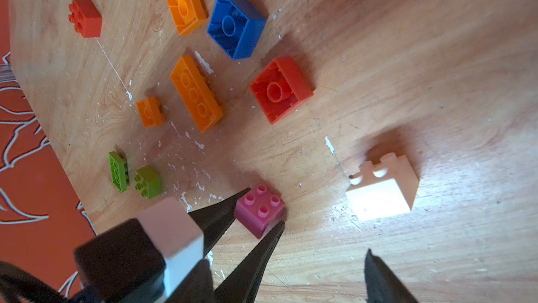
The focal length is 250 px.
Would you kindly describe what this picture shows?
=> Black gripper fingers are around a pink toy brick on a wood-like surface, with red, orange, blue, green and white bricks scattered nearby.
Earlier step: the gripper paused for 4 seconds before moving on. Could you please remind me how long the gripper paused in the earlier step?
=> 4 seconds
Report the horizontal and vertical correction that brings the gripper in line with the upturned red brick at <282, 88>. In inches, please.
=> 0.2 inches left and 1.4 inches up
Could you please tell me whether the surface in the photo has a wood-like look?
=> Yes, the surface has a light brown, wood-like look.
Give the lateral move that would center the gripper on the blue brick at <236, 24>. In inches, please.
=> 1.5 inches left
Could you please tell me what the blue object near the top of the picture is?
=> It is a toy building brick with its hollow underside showing.
